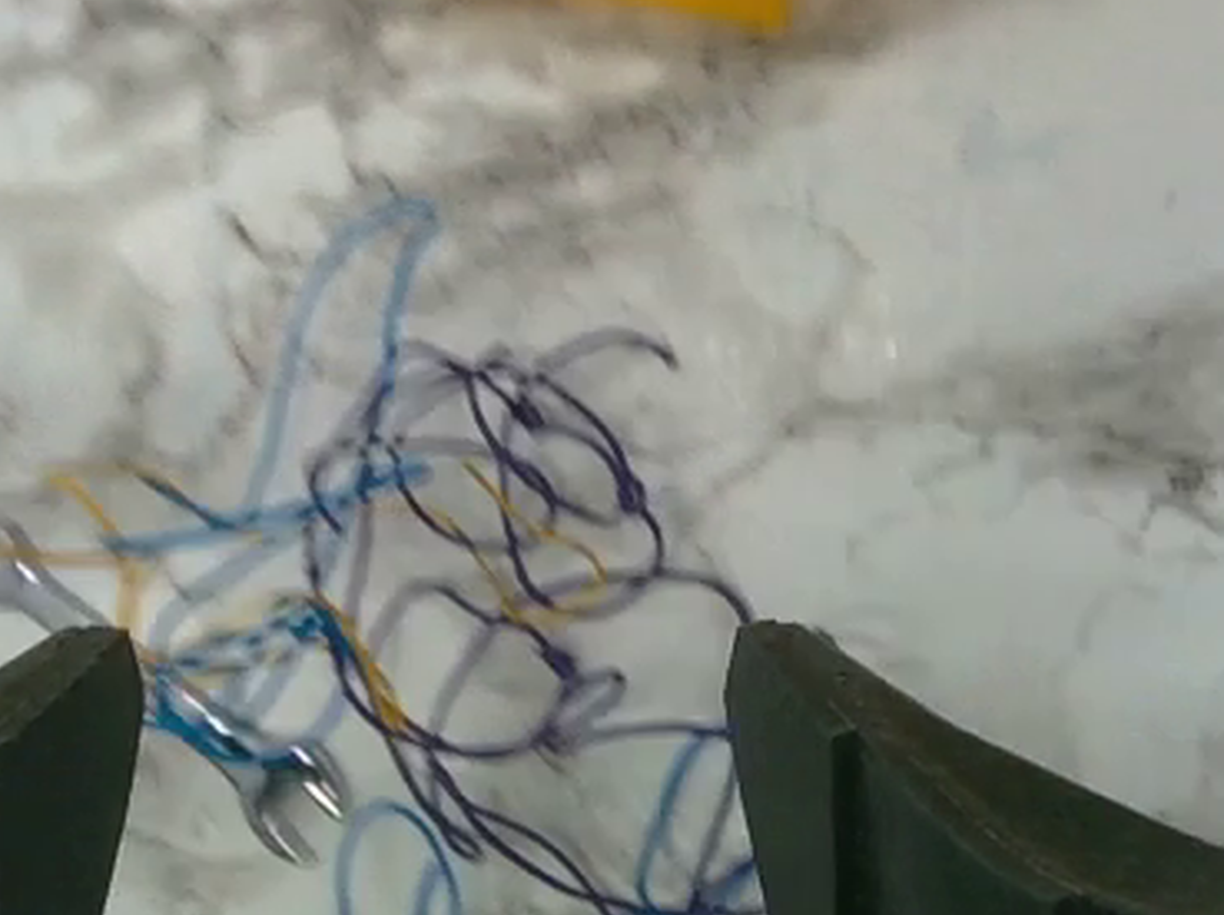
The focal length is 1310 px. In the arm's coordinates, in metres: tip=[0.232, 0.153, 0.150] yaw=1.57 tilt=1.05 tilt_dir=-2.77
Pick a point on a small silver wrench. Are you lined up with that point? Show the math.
Small silver wrench: at (4, 578)
Where the gripper would land if lowered vertically: (804, 620)
Gap right in the picture ≈ -0.238 m
Gap up in the picture ≈ 0.011 m
Picture right, in the arm's axes = (cos(yaw), sin(yaw)) = (cos(1.57), sin(1.57)) = (0.001, 1.000)
Picture up, in the arm's axes = (-sin(yaw), cos(yaw)) = (-1.000, 0.001)
Move = gap right · picture right + gap up · picture up = -0.238 · (0.001, 1.000) + 0.011 · (-1.000, 0.001) = (-0.011, -0.238) m
New position = tip + move = (0.232, 0.153) + (-0.011, -0.238) = (0.221, -0.085) m
Distance to move = √((-0.011)² + (-0.238)²) = 0.238 m
Lined up (within 0.02 m)? 0.238 ≥ 0.02, so no
